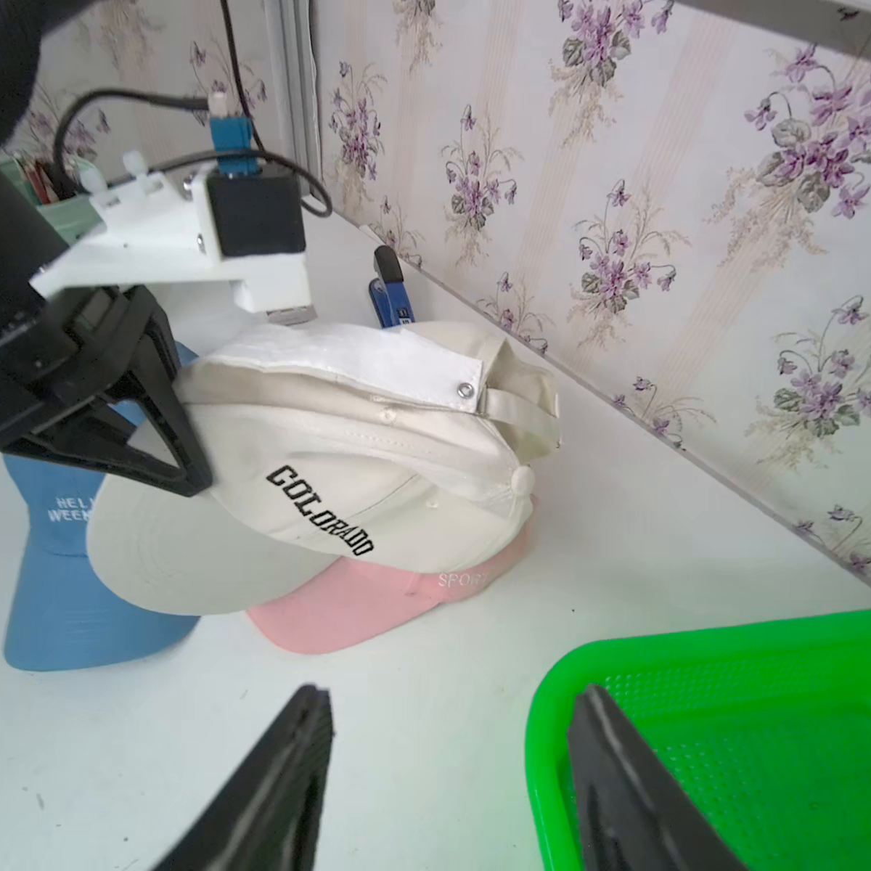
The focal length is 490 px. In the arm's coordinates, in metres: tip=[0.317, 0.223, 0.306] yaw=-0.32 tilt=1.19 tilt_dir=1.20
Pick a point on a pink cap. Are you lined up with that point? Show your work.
Pink cap: at (344, 620)
Spot straight below the gripper: (392, 839)
Error right in the picture ≈ -0.048 m
Error up in the picture ≈ 0.125 m
Picture right, in the arm's axes = (cos(yaw), sin(yaw)) = (cos(-0.32), sin(-0.32)) = (0.949, -0.315)
Picture up, in the arm's axes = (-sin(yaw), cos(yaw)) = (0.315, 0.949)
Move = error right × picture right + error up × picture up = -0.048 × (0.949, -0.315) + 0.125 × (0.315, 0.949) = (-0.006, 0.134) m
New position = tip + move = (0.317, 0.223) + (-0.006, 0.134) = (0.311, 0.357) m
Distance to move = √((-0.006)² + 0.134²) = 0.134 m
Lined up (within 0.02 m)? 0.134 ≥ 0.02, so no
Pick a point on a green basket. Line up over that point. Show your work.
Green basket: at (758, 641)
Spot straight below the gripper: (392, 839)
Error right in the picture ≈ 0.234 m
Error up in the picture ≈ 0.095 m
Picture right, in the arm's axes = (cos(yaw), sin(yaw)) = (cos(-0.32), sin(-0.32)) = (0.949, -0.315)
Picture up, in the arm's axes = (-sin(yaw), cos(yaw)) = (0.315, 0.949)
Move = error right × picture right + error up × picture up = 0.234 × (0.949, -0.315) + 0.095 × (0.315, 0.949) = (0.252, 0.016) m
New position = tip + move = (0.317, 0.223) + (0.252, 0.016) = (0.569, 0.239) m
Distance to move = √(0.252² + 0.016²) = 0.253 m
Lined up before moving (within 0.02 m)? 0.253 ≥ 0.02, so no
